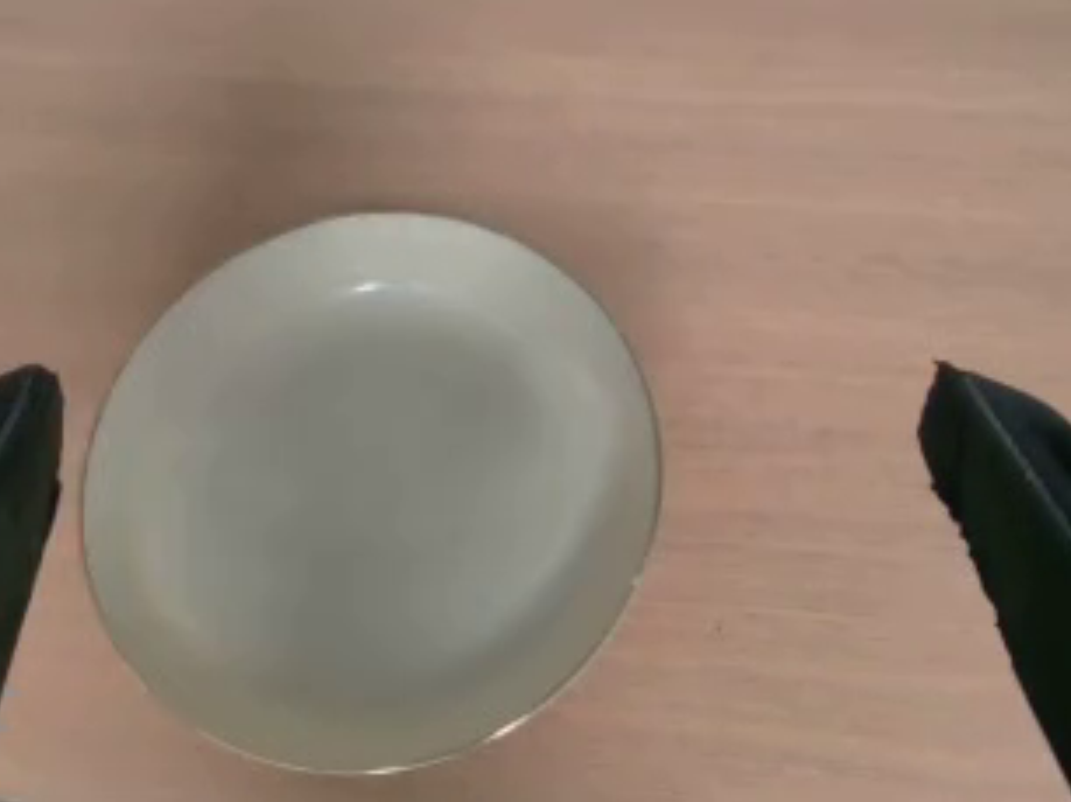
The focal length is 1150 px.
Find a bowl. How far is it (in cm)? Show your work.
Position in the image: (376, 453)
Edge pixels: (180, 716), (558, 275)
Size in the image = sqrt((558 - 180)**2 + (716 - 275)**2) = 581 px
Actual size ~ 15.1 cm
Depth = focal length * actual size / size in the image = 1150 * 15.1 / 581 = 29.9 cm
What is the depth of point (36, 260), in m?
0.374
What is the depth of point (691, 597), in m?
0.291
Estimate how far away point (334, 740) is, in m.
0.279
